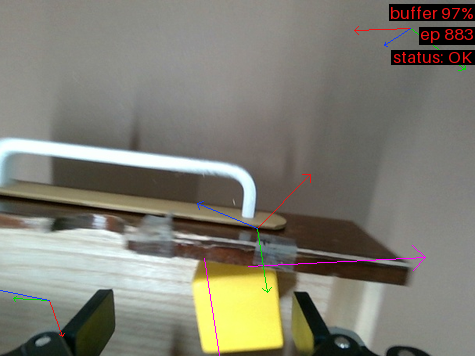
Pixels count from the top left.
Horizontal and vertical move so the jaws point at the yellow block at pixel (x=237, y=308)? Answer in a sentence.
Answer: You point straight at the yellow block at pixel (x=237, y=308) after moving 1.8 cm right and 2.0 cm down.
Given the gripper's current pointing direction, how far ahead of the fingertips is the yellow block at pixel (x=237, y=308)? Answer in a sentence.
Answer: Projected onto the approach axis, the distance from the fingertips to the yellow block at pixel (x=237, y=308) comes to 2.7 cm.
